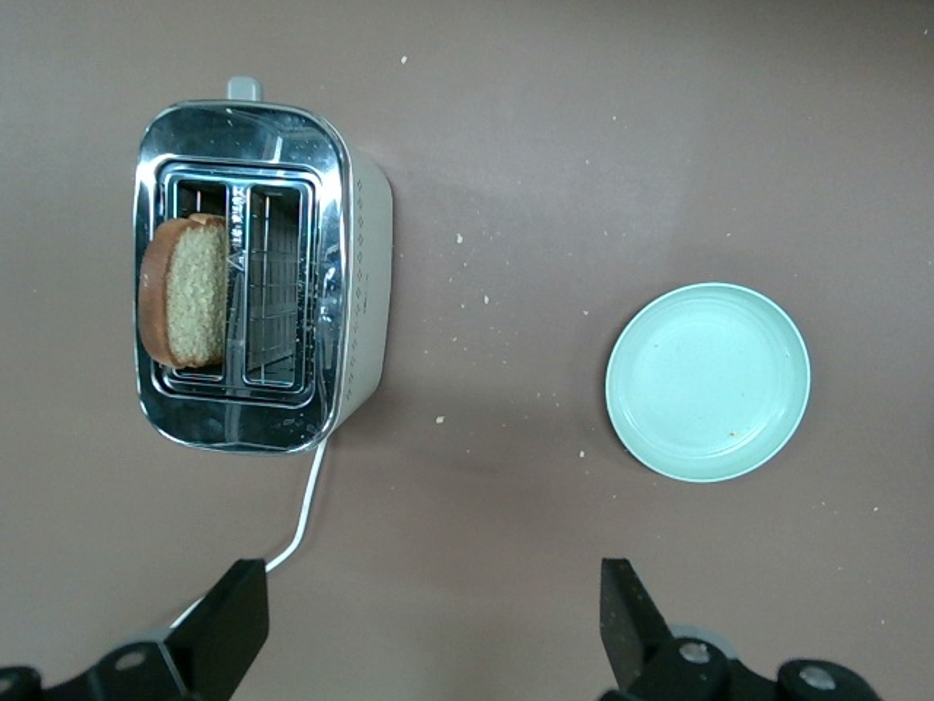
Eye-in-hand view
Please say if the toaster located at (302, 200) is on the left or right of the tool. Left
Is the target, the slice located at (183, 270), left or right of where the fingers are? Left
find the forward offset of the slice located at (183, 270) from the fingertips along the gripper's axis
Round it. 21cm
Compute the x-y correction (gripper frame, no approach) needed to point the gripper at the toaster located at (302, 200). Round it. 10cm left; 15cm up
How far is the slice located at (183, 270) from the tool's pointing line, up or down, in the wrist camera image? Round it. 10cm up
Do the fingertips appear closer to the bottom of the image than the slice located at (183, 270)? Yes
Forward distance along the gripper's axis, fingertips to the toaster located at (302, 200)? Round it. 23cm
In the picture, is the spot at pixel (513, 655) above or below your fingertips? Below
